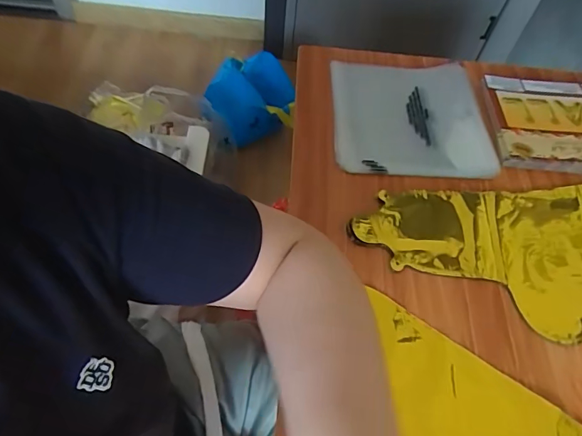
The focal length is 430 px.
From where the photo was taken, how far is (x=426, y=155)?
0.57 meters

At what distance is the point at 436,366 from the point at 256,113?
1.10 meters

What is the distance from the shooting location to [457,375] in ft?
1.37

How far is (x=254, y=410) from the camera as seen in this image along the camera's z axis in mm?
617

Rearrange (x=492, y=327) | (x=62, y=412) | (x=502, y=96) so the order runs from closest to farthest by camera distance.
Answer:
(x=62, y=412), (x=492, y=327), (x=502, y=96)

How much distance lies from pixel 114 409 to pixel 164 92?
1294 millimetres

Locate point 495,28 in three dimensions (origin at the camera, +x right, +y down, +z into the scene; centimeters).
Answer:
(76.9, -71.4, 163.0)

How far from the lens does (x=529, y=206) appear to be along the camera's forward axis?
54.0 centimetres

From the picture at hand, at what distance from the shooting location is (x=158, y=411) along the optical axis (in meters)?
0.33

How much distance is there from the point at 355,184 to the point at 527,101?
11.59 inches

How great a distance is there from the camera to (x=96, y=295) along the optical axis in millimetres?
255

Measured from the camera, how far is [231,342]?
2.138ft

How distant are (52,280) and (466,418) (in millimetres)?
366

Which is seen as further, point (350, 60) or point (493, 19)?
point (493, 19)

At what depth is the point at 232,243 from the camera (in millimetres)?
332

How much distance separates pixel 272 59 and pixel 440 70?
2.905ft

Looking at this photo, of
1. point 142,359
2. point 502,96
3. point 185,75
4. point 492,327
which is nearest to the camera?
point 142,359

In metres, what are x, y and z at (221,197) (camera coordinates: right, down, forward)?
(-0.052, -0.016, 0.326)

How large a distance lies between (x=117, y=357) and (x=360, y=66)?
54.6 cm

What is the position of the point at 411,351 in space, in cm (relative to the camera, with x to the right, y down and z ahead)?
(12.0, 13.3, 43.1)

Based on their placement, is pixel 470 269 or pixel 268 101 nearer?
pixel 470 269

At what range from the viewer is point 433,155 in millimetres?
571

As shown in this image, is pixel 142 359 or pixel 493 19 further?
pixel 493 19
